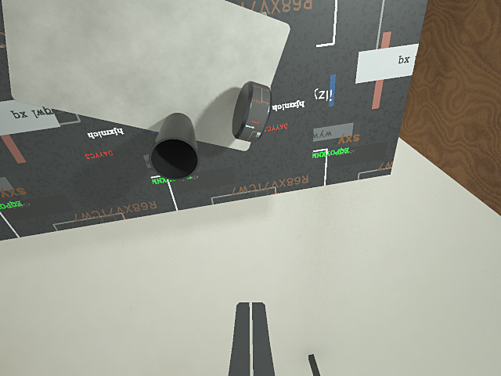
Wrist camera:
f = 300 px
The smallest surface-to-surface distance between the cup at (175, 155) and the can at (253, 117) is 2 inches.
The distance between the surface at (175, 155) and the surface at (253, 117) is 5 inches.
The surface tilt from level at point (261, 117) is 14 degrees.
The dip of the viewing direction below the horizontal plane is 54 degrees.
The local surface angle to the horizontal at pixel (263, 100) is 45 degrees.
